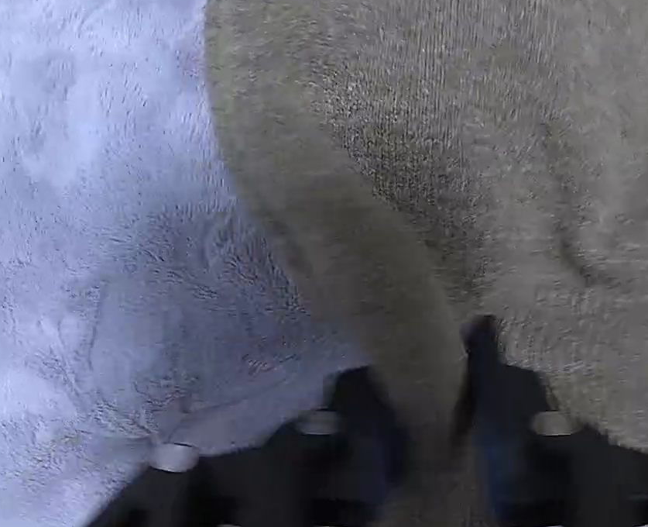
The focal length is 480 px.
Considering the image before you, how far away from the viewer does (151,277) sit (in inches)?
5.08

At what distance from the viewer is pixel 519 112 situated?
0.11 meters

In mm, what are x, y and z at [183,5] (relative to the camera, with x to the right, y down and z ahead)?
(-44, -70, 117)

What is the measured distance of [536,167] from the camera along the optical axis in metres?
0.11

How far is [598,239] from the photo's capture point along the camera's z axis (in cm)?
11.5

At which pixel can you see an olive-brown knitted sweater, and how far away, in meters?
(590, 28), 0.103 meters

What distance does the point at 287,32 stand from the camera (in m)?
0.11

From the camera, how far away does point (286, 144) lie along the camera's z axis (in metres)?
0.12

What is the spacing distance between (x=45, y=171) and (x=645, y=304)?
0.18 m

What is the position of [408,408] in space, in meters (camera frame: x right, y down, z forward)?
(0.017, 0.031, 0.097)

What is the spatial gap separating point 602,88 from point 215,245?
0.11 m

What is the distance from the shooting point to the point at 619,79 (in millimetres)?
106

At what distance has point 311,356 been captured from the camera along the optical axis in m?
0.13

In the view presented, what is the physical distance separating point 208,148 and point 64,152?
0.159 ft

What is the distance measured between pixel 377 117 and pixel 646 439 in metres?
0.13

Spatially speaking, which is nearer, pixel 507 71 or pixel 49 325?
pixel 507 71

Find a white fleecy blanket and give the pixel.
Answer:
[9, 105]

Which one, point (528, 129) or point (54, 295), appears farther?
point (54, 295)
